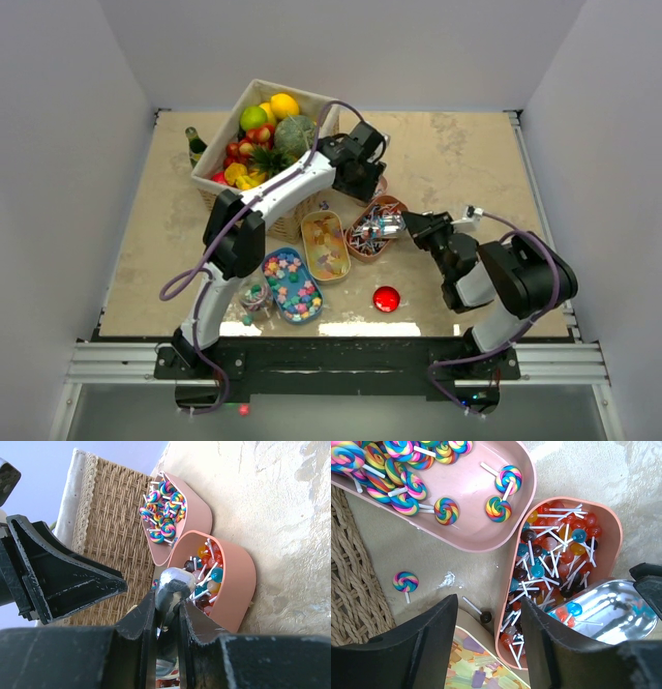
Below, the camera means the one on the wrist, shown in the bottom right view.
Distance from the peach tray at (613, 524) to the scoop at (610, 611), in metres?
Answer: They're about 0.082 metres apart.
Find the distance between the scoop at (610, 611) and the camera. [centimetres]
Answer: I'd estimate 17.7 centimetres.
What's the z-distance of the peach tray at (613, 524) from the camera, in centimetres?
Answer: Approximately 18.9 centimetres.
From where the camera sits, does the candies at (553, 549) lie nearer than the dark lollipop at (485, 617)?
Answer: Yep.
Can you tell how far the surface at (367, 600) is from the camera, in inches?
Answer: The surface at (367, 600) sits about 7.8 inches away.
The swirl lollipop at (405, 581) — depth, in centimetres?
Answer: Close to 22.2 centimetres.
